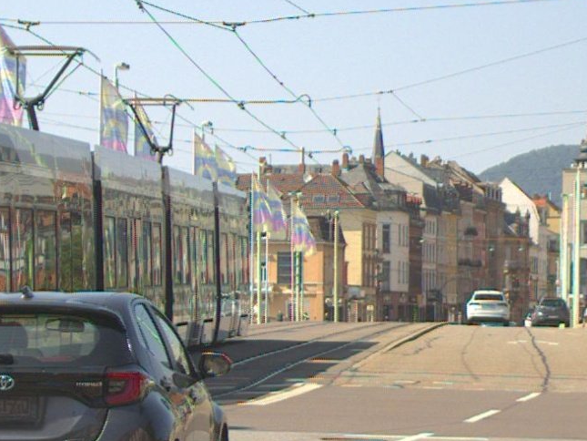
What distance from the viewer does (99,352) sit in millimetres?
16472

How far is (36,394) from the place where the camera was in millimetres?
16207

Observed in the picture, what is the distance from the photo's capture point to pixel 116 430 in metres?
16.3

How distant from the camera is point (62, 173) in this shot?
42.5m

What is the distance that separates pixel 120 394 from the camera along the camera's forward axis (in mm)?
16253

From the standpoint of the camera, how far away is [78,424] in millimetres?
16265
